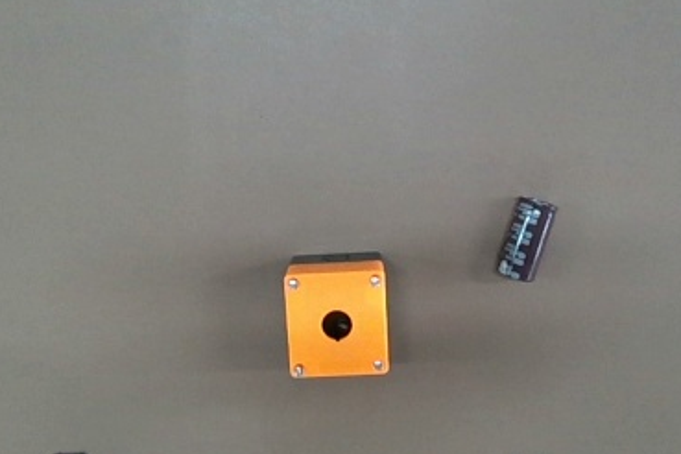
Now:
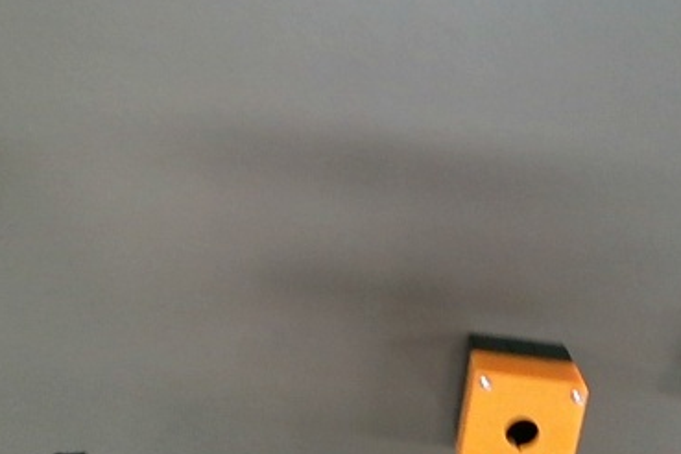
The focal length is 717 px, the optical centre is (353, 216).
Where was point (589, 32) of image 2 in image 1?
out of view
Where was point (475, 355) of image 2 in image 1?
[291, 267]
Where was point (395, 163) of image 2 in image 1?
[193, 116]
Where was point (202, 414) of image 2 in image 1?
[72, 382]
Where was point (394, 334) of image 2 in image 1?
[226, 271]
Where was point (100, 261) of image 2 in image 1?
out of view
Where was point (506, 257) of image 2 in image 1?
[307, 181]
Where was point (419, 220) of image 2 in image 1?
[225, 163]
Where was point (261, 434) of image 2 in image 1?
[129, 391]
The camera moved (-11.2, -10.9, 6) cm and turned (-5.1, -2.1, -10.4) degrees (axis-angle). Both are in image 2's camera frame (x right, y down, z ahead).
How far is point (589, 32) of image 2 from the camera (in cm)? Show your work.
In image 1: out of view, so can't triangulate
Estimated depth ~ 45.5 cm
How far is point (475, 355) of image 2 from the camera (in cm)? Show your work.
In image 1: (291, 267)
Lens distortion: small
Without the rotation = (291, 267) rotated by (5.1, 2.1, 10.4) degrees = (315, 194)
Disparity in y = 194 - 355 = -161 px
Pixels from centre = 194 - 216 = -22 px
Depth = (focal length * move down - pixels from centre * move ahead) / disparity = (717 * (-10.9) - (-22) * 6) / (-161) = (-7815.3 - (-132)) / (-161) = -7683.3 / (-161) = 47.7 cm
